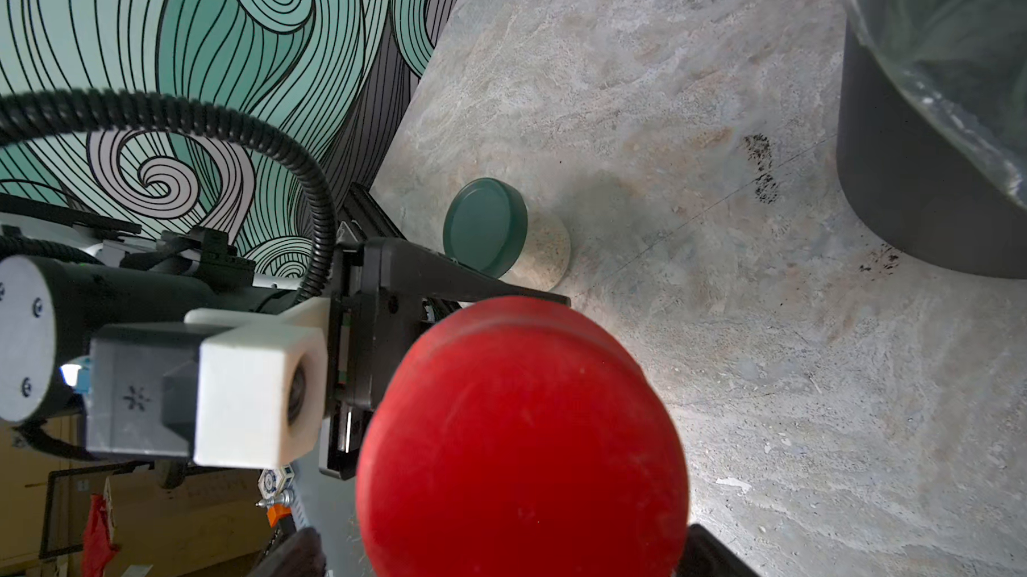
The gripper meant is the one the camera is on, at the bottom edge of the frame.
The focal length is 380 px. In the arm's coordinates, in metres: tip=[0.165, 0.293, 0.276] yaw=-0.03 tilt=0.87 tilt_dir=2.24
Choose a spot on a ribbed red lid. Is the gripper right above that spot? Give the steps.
Ribbed red lid: pixel (521, 481)
Going straight down, the gripper lands at: (493, 547)
Error right in the image ≈ 0.024 m
Error up in the image ≈ 0.021 m
Image right, in the arm's axes = (cos(yaw), sin(yaw)) = (cos(-0.03), sin(-0.03)) = (1.000, -0.030)
Image up, in the arm's axes = (-sin(yaw), cos(yaw)) = (0.030, 1.000)
Move = error right * image right + error up * image up = 0.024 * (1.000, -0.030) + 0.021 * (0.030, 1.000) = (0.025, 0.020) m
Target = tip + move = (0.165, 0.293) + (0.025, 0.020) = (0.190, 0.313) m
Length of the move = sqrt(0.025^2 + 0.020^2) = 0.032 m
Lined up (within 0.02 m)? 0.032 >= 0.02, so no
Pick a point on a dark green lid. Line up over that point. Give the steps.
Dark green lid: pixel (485, 224)
Going straight down, the gripper lands at: (493, 547)
Error right in the image ≈ -0.131 m
Error up in the image ≈ 0.168 m
Image right, in the arm's axes = (cos(yaw), sin(yaw)) = (cos(-0.03), sin(-0.03)) = (1.000, -0.030)
Image up, in the arm's axes = (-sin(yaw), cos(yaw)) = (0.030, 1.000)
Move = error right * image right + error up * image up = -0.131 * (1.000, -0.030) + 0.168 * (0.030, 1.000) = (-0.126, 0.172) m
Target = tip + move = (0.165, 0.293) + (-0.126, 0.172) = (0.039, 0.465) m
Length of the move = sqrt((-0.126)^2 + 0.172^2) = 0.213 m
Lined up to begin with (within 0.02 m)? 0.213 >= 0.02, so no
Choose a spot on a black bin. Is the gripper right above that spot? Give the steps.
Black bin: pixel (927, 199)
Going straight down, the gripper lands at: (493, 547)
Error right in the image ≈ 0.122 m
Error up in the image ≈ 0.124 m
Image right, in the arm's axes = (cos(yaw), sin(yaw)) = (cos(-0.03), sin(-0.03)) = (1.000, -0.030)
Image up, in the arm's axes = (-sin(yaw), cos(yaw)) = (0.030, 1.000)
Move = error right * image right + error up * image up = 0.122 * (1.000, -0.030) + 0.124 * (0.030, 1.000) = (0.126, 0.120) m
Target = tip + move = (0.165, 0.293) + (0.126, 0.120) = (0.291, 0.413) m
Length of the move = sqrt(0.126^2 + 0.120^2) = 0.174 m
Lined up (within 0.02 m)? 0.174 >= 0.02, so no
